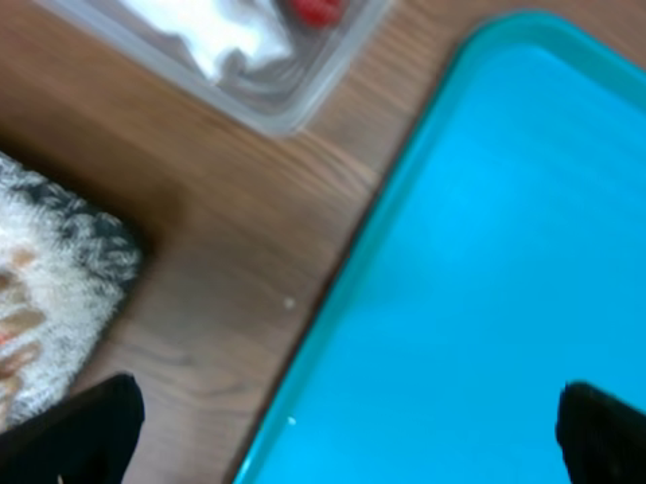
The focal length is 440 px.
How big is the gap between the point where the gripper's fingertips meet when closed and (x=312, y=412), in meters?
0.213

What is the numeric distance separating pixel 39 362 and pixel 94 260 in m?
0.074

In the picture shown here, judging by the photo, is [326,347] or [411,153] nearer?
[411,153]

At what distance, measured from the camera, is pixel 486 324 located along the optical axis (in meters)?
0.289

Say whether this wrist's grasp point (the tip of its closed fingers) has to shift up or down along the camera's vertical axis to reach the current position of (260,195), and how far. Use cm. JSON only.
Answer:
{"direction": "up", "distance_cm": 6.3}

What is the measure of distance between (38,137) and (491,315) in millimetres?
301

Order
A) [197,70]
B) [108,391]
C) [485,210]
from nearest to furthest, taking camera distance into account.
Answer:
[108,391] < [197,70] < [485,210]

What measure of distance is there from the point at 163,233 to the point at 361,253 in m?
0.122

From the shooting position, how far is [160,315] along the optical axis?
0.922 ft

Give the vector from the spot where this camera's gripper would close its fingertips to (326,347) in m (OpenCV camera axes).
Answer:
(-0.003, 0.035, 0.192)

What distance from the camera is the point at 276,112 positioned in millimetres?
264

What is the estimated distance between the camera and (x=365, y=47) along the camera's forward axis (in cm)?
26.3

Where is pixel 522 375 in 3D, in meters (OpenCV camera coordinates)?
(0.140, 0.094, 0.295)

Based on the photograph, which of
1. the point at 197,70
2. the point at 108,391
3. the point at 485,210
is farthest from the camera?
the point at 485,210

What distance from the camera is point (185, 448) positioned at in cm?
29.4

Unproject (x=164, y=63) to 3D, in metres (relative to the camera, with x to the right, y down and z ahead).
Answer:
(-0.090, -0.102, 0.256)

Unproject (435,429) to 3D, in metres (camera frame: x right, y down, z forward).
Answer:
(0.078, 0.130, 0.297)

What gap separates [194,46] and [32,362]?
0.214 meters

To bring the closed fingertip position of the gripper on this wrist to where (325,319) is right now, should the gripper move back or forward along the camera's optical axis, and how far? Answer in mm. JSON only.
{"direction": "forward", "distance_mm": 185}

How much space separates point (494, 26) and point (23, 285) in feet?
1.040

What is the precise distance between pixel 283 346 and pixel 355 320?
0.165 feet

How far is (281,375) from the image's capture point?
11.40 inches

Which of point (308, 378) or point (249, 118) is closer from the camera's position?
point (249, 118)

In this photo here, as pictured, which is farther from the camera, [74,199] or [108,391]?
[74,199]

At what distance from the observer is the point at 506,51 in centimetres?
26.4

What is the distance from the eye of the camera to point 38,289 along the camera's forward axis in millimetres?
267

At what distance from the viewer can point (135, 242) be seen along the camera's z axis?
10.63 inches
